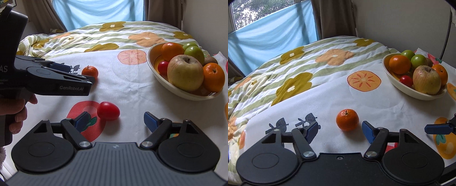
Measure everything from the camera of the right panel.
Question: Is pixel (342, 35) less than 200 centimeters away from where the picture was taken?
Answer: yes

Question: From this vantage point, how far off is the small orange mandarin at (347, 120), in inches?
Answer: approximately 6.3 inches

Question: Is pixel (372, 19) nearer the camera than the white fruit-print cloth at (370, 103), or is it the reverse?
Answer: the white fruit-print cloth at (370, 103)

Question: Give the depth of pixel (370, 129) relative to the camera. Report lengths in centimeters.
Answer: approximately 10.9 centimeters

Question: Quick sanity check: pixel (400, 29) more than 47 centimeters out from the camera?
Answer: yes

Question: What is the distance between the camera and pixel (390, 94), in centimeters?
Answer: approximately 21.8 centimeters

